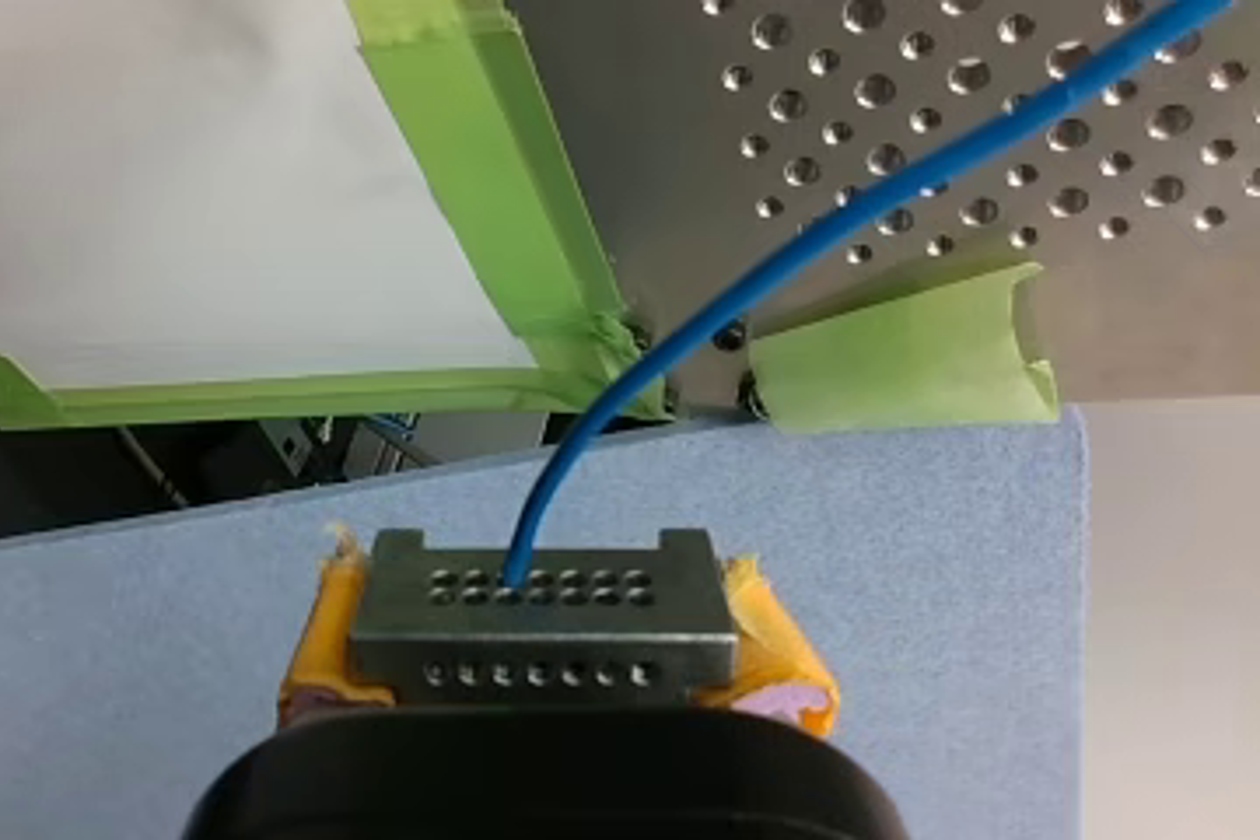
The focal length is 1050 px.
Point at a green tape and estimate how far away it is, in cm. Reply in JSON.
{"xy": [908, 362], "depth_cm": 30.0}
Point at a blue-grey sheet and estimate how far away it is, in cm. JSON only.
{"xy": [36, 673], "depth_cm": 49.8}
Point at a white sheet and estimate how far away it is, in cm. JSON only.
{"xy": [134, 159], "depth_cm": 33.5}
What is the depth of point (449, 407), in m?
0.400
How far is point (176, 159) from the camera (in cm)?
32.6
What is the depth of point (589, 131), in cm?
27.4
